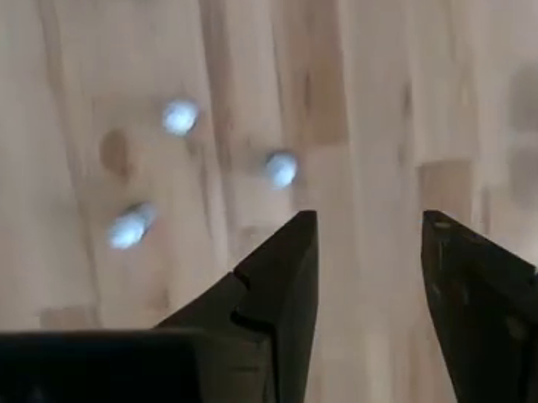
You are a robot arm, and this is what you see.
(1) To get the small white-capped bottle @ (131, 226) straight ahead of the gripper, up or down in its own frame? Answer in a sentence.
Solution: Shift down.
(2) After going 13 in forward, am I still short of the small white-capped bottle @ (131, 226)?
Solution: No
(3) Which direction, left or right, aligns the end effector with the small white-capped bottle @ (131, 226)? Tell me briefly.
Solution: Left.
